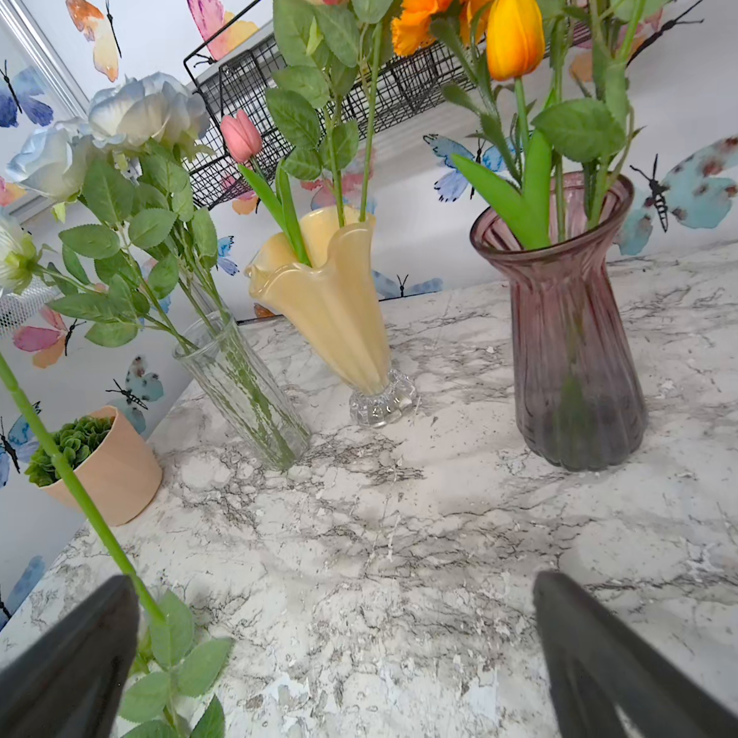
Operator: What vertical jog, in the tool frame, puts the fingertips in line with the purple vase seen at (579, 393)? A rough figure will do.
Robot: down by 7 cm
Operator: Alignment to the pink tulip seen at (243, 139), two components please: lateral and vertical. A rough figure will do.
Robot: left by 9 cm and up by 9 cm
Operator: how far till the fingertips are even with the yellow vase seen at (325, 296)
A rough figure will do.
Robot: 31 cm
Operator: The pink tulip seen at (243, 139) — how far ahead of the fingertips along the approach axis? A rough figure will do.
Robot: 42 cm
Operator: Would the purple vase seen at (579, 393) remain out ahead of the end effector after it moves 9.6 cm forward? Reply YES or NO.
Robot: YES
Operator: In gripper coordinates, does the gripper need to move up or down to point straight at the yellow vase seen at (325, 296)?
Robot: down
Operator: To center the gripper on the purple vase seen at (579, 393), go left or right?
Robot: right
